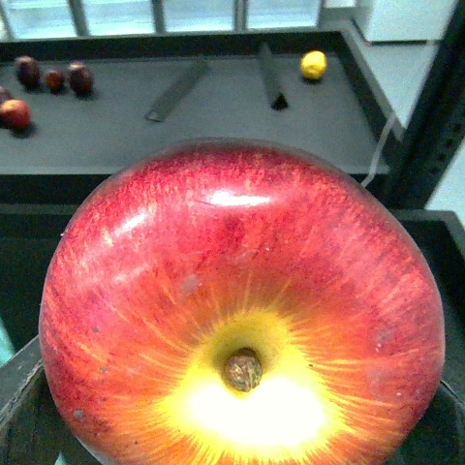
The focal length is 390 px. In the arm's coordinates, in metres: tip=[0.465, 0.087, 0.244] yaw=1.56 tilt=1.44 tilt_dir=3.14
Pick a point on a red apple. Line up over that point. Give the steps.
Red apple: at (242, 310)
Going straight down, the gripper lands at: (224, 323)
Gap right in the picture ≈ 0.001 m
Gap up in the picture ≈ -0.026 m (measured in the arm's xy plane; from this camera angle, the point appears above the landing spot)
Picture right, in the arm's axes = (cos(yaw), sin(yaw)) = (cos(1.56), sin(1.56)) = (0.011, 1.000)
Picture up, in the arm's axes = (-sin(yaw), cos(yaw)) = (-1.000, 0.011)
Move = gap right × picture right + gap up × picture up = 0.001 × (0.011, 1.000) + (-0.026) × (-1.000, 0.011) = (0.026, 0.001) m
Goal = tip + move = (0.465, 0.087) + (0.026, 0.001) = (0.491, 0.088) m
Length of the move = √(0.026² + 0.001²) = 0.026 m
Lined up to begin with (within 0.02 m)? 0.026 ≥ 0.02, so no
